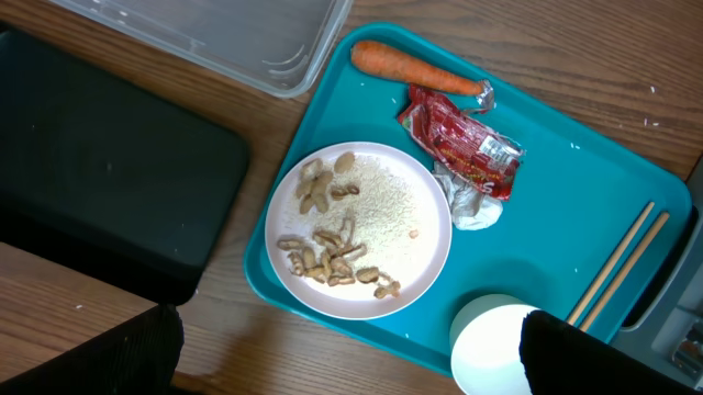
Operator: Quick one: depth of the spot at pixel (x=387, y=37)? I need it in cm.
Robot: 32.7 cm or so.
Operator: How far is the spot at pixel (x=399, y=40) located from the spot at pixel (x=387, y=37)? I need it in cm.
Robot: Around 1.1 cm.
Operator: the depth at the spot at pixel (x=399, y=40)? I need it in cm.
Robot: About 32.8 cm.
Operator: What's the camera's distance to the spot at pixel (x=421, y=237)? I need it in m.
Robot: 0.372 m.
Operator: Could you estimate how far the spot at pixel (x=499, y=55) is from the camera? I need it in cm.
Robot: 34.8 cm or so.
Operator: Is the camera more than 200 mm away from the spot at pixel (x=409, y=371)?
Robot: Yes.
